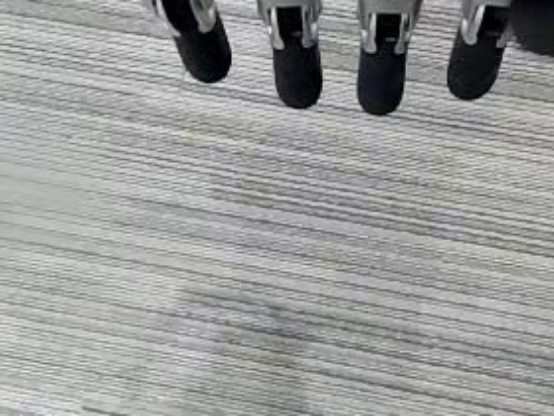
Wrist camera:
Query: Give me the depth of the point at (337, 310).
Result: 575 millimetres
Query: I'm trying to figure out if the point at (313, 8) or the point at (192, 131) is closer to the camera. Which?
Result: the point at (313, 8)
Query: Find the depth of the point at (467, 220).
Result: 584 millimetres
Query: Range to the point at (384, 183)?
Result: 605 millimetres
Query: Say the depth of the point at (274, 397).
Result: 561 millimetres
